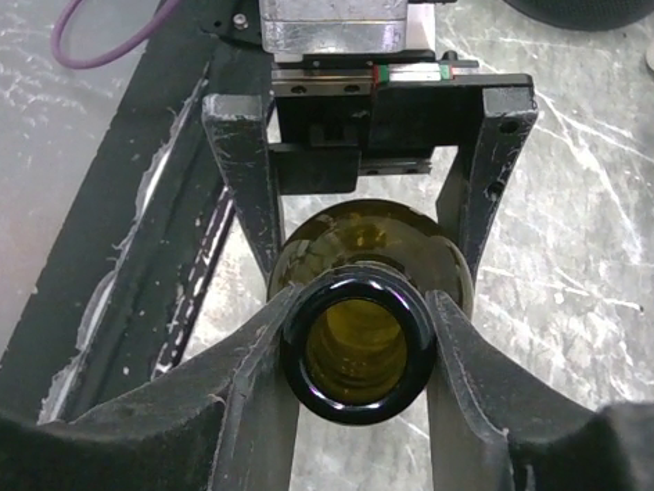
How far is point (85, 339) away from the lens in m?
0.445

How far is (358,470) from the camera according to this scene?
0.408 m

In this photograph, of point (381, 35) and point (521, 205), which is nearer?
point (381, 35)

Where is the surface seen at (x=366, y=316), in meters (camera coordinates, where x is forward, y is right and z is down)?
(0.131, 0.009, 0.015)

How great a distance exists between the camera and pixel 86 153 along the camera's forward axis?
495mm

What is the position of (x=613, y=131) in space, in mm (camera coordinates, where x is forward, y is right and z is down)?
(481, 241, -96)

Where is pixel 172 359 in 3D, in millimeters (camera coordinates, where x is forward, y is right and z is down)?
(440, -108, 81)

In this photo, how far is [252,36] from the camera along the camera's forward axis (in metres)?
0.519

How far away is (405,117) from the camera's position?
0.236 m

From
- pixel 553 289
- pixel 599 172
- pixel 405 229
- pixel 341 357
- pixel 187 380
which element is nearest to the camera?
pixel 187 380

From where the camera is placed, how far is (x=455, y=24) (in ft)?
1.719

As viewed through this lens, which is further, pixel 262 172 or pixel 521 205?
pixel 521 205

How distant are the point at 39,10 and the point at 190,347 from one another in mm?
336

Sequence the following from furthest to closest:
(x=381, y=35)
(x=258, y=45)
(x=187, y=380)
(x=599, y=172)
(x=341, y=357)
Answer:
(x=258, y=45)
(x=599, y=172)
(x=381, y=35)
(x=341, y=357)
(x=187, y=380)

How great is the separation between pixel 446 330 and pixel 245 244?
36.6 cm

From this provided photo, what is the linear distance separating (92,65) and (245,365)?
492mm

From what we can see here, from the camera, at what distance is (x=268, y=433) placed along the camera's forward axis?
4.15 inches

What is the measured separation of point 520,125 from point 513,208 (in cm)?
25.5

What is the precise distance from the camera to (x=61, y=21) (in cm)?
53.7

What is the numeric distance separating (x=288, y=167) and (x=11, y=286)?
28.9 cm

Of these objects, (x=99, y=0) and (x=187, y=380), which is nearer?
(x=187, y=380)

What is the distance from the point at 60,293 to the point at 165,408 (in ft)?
1.362

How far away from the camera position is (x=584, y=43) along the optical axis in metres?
0.510
